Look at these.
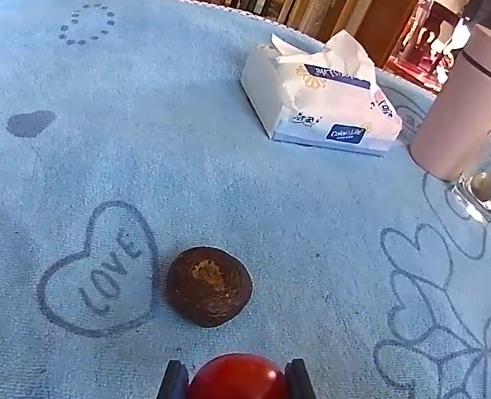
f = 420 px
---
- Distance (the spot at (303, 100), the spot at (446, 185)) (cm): 18.8
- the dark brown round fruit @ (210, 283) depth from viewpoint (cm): 18.4
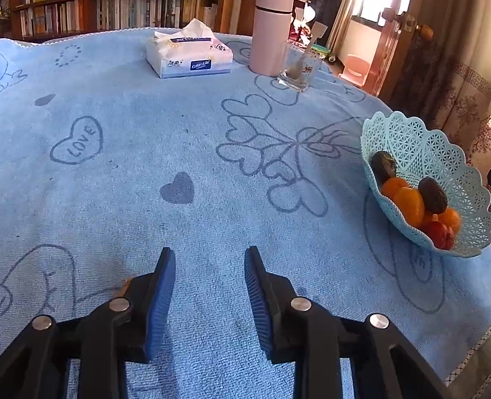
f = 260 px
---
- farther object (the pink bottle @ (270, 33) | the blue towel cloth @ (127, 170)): pink bottle
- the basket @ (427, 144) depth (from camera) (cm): 31.1
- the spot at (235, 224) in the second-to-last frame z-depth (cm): 24.2
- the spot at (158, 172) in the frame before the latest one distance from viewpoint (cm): 25.0
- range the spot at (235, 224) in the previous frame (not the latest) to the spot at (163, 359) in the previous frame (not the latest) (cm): 9.6
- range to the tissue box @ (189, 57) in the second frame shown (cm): 35.0
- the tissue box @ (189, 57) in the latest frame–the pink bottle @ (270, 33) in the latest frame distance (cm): 14.8
